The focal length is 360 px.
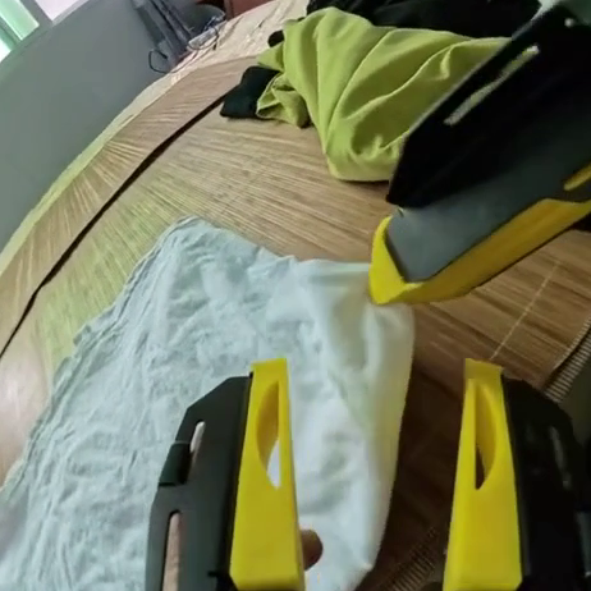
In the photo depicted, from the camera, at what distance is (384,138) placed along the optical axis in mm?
330

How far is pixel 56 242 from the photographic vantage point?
38.24 inches

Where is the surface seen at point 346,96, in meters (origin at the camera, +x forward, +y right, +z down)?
(0.362, 0.045, -0.215)

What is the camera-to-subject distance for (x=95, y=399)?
42.7 centimetres

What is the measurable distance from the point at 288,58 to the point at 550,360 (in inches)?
22.79

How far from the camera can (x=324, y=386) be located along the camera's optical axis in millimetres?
264

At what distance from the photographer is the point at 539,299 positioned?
23.0cm

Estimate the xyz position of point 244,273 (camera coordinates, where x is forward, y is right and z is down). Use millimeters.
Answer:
(388, -54, -25)

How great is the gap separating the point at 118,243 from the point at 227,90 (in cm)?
53.8

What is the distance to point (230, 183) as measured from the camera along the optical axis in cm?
58.1

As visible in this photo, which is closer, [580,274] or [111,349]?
[580,274]

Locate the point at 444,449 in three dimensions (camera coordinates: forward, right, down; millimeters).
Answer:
(211, 98, 101)

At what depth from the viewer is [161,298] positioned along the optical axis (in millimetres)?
433

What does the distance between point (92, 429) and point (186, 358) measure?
0.175 m

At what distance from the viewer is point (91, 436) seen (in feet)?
1.271

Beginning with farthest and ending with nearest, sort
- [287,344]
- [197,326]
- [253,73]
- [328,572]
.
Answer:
[253,73] → [197,326] → [287,344] → [328,572]

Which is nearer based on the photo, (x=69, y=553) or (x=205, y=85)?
(x=69, y=553)

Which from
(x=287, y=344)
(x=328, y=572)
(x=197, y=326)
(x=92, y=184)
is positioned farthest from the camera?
(x=92, y=184)

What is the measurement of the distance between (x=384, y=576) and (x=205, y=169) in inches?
26.91

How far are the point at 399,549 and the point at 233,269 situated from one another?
0.317 m

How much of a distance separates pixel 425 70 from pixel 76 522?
0.616 metres

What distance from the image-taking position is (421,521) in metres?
0.192

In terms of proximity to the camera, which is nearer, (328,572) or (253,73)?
(328,572)
